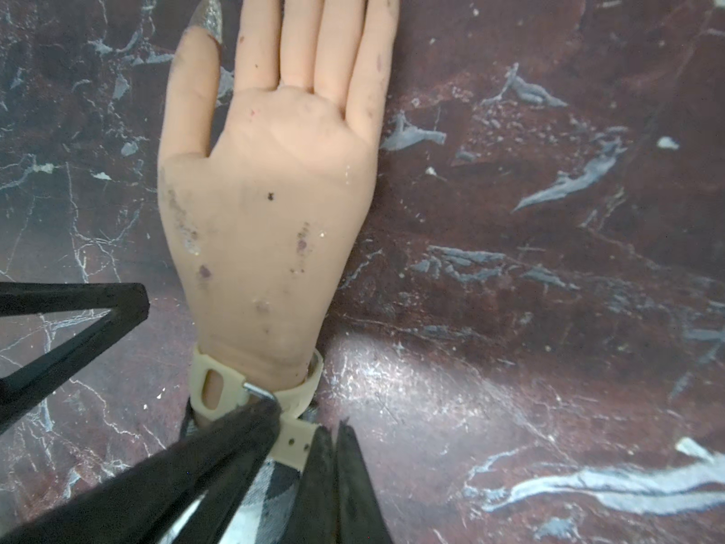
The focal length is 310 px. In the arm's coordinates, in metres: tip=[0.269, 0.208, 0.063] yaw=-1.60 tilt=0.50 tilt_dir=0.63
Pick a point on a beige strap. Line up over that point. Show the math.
Beige strap: pixel (289, 452)
Spot straight below the gripper: (369, 373)
Gap right in the image ≈ -0.018 m
Gap up in the image ≈ -0.010 m
Image right, in the arm's axes = (cos(yaw), sin(yaw)) = (cos(-1.60), sin(-1.60)) = (-0.029, -1.000)
Image up, in the arm's axes = (-sin(yaw), cos(yaw)) = (1.000, -0.029)
Move = gap right × image right + gap up × image up = -0.018 × (-0.029, -1.000) + (-0.010) × (1.000, -0.029) = (-0.009, 0.018) m
New position = tip + move = (0.269, 0.208) + (-0.009, 0.018) = (0.260, 0.226) m
Distance to move = √((-0.009)² + 0.018²) = 0.02012 m
Lined up already (within 0.02 m)? 0.02012 ≥ 0.02, so no
